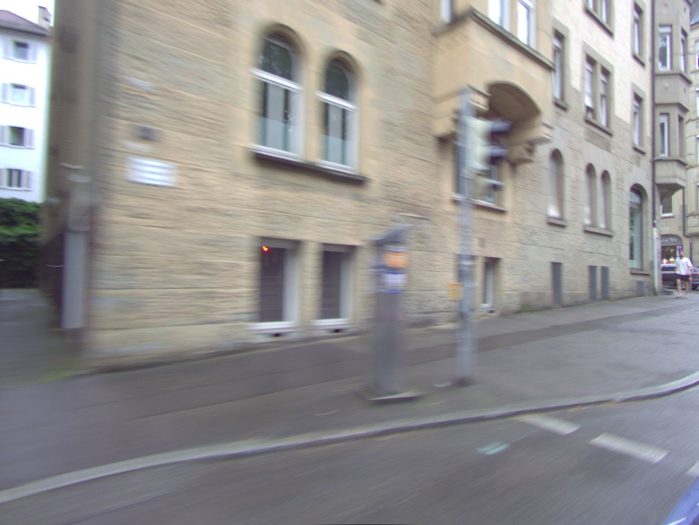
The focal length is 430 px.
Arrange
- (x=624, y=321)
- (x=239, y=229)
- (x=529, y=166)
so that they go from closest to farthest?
1. (x=239, y=229)
2. (x=624, y=321)
3. (x=529, y=166)

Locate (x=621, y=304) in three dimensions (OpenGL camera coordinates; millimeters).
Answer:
(8330, -1225, -12968)

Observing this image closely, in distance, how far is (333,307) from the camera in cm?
789

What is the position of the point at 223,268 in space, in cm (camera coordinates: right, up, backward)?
(-173, -8, -606)

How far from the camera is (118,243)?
5.27m

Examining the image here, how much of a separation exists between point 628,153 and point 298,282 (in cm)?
1397

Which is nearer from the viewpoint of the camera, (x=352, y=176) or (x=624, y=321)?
(x=352, y=176)

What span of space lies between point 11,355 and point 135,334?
8.12ft

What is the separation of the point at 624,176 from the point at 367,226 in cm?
1197

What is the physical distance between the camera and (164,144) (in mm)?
5627

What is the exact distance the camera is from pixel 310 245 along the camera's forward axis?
22.7ft

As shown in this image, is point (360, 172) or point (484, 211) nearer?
point (360, 172)

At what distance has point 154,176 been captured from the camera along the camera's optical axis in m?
5.54

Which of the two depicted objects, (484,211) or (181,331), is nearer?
(181,331)

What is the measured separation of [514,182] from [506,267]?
2.05 meters

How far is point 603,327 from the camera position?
344 inches

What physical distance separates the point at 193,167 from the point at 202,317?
191 cm

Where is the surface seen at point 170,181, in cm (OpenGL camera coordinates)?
(-230, 100, -565)

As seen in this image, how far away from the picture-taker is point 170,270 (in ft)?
18.4

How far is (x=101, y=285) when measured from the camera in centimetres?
512

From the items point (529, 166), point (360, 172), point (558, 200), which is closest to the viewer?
point (360, 172)

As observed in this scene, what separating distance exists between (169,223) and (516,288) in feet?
26.5

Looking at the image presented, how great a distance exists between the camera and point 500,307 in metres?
10.3
